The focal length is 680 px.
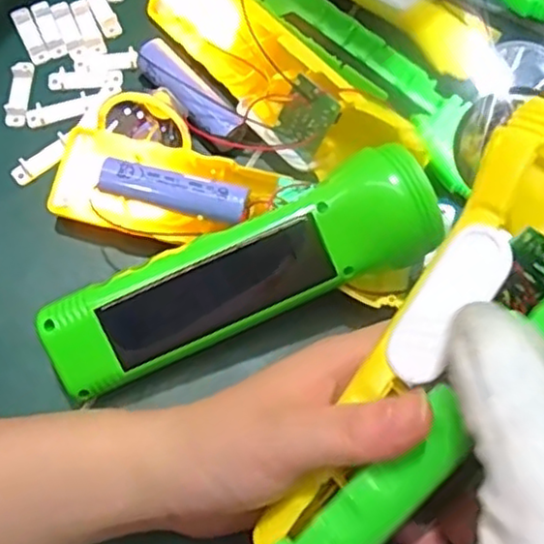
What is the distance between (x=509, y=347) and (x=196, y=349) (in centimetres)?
13.6

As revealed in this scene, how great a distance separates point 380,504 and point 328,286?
4.02 inches

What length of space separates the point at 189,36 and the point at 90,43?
0.169 feet

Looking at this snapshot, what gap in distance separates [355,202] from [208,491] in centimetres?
12.3

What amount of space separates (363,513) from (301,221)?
0.382 feet

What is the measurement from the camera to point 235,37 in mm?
326

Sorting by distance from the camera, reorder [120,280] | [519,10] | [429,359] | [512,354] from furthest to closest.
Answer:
[519,10]
[120,280]
[429,359]
[512,354]

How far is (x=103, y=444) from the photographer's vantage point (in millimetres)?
228

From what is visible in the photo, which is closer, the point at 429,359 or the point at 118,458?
the point at 429,359

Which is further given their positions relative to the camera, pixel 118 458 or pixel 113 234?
pixel 113 234

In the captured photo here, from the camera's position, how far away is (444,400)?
189mm

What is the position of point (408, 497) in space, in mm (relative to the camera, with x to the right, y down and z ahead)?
(37, 61, 192)

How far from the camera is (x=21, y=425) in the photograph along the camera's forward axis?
0.772 feet

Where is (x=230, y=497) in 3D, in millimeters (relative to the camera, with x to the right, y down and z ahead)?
(-13, 70, 214)

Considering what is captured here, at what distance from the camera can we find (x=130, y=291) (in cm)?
26.4

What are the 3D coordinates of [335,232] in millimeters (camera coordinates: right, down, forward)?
(25, -16, 272)

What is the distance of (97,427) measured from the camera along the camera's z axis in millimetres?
232

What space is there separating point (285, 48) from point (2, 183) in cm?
14.8

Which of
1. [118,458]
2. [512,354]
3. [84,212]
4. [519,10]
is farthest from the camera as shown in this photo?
[519,10]

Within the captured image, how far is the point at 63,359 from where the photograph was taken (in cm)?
26.3

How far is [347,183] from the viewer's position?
0.893ft

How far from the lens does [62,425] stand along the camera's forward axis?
23.5cm

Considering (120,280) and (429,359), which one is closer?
(429,359)
